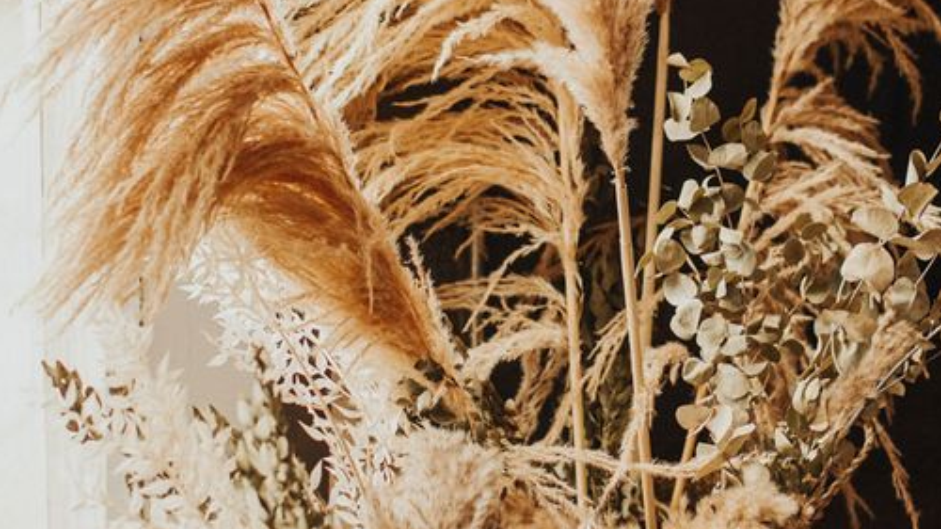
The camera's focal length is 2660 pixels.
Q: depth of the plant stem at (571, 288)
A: It's 236.0 cm away.
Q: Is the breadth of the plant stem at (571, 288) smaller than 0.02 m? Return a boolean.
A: True
